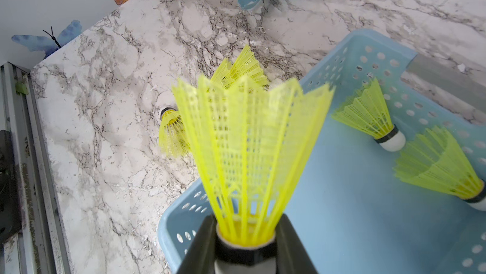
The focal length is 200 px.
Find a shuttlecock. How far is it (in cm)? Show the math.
Location: (363, 112)
Endpoints: (353, 96), (390, 151)
Size in the image = √((390 − 353)² + (151 − 96)²) = 66 px
Real size ≈ 7.9 cm
Distance from the camera = focal length × real size / size in the image = 200 × 7.9 / 66 = 23.9 cm
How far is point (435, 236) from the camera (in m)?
0.204
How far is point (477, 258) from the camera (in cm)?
19.1
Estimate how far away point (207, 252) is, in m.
0.067
